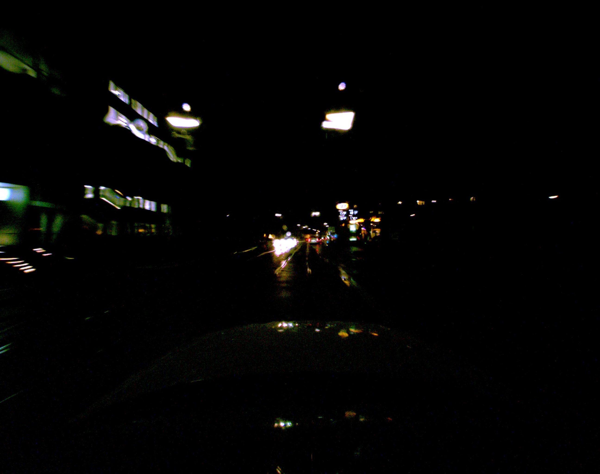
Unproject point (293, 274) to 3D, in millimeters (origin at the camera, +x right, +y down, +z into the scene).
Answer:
(-459, 1608, 9356)

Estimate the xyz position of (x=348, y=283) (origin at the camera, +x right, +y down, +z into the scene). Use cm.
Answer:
(147, 160, 755)

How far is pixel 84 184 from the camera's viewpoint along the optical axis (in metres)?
21.7

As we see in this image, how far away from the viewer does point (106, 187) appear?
24.2 m

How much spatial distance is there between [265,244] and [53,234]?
49.7 meters

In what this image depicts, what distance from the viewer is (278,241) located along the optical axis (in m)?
50.0

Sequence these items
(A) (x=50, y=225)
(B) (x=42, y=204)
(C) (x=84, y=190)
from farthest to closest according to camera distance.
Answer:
1. (C) (x=84, y=190)
2. (A) (x=50, y=225)
3. (B) (x=42, y=204)

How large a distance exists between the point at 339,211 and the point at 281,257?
91.5 feet

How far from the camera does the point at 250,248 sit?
36216mm

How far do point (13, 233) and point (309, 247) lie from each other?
1599 inches

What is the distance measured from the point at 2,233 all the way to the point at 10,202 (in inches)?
84.9

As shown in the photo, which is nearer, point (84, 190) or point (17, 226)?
point (17, 226)

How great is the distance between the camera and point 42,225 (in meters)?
18.4

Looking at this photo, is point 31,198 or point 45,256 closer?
point 45,256

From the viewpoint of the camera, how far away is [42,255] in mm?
13515

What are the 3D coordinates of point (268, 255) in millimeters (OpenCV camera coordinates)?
(-3276, 1745, 20441)

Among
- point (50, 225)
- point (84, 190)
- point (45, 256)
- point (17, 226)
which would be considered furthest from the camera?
point (84, 190)

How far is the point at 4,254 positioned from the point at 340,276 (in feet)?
53.7

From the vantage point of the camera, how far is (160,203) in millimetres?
32848

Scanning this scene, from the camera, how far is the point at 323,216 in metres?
61.0

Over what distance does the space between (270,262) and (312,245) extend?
36.0m

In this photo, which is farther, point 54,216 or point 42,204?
point 54,216

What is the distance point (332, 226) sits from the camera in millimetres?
60853
